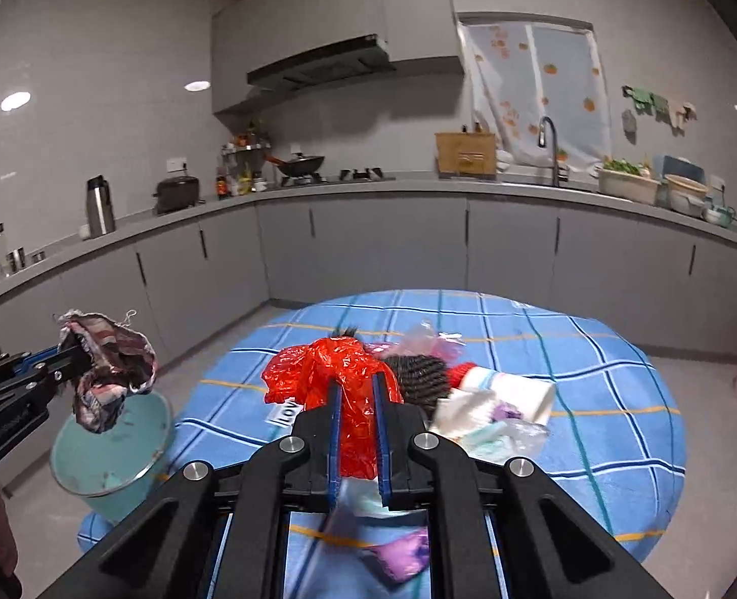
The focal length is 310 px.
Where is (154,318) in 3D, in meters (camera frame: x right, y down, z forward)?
(-1.016, 0.086, 1.237)

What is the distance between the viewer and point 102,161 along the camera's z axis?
119.8cm

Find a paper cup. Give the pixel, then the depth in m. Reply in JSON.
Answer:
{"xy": [513, 388], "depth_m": 0.264}

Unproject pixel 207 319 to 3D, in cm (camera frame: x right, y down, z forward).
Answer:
(-89.0, 11.1, 156.5)

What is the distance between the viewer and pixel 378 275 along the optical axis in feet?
5.45

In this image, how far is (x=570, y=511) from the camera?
4.7 cm

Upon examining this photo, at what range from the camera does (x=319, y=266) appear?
5.867ft

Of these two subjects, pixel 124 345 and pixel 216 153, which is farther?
pixel 216 153

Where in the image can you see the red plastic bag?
(341,373)

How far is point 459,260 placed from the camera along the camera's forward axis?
1.45 m

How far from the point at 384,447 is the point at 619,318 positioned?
1.68 metres

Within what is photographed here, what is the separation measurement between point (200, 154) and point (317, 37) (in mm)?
1180

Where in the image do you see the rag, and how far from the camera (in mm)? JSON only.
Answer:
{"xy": [109, 368], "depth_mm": 150}

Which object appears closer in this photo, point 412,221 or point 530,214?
point 530,214

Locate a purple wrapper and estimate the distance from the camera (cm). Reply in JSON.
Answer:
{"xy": [401, 556], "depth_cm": 14.5}

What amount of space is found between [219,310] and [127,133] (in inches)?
52.03

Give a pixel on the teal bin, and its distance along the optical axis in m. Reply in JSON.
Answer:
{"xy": [104, 459], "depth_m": 0.324}

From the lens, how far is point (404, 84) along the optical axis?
1676 mm

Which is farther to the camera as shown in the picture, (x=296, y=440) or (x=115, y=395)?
(x=115, y=395)

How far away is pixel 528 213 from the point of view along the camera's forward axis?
4.037 ft

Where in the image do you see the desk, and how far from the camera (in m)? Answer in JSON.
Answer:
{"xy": [584, 379], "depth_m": 0.320}

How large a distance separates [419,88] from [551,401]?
2010 millimetres

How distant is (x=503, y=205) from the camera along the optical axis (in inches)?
49.86
